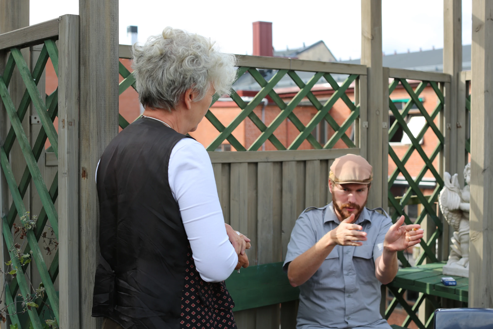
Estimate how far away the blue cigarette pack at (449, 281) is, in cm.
295.7
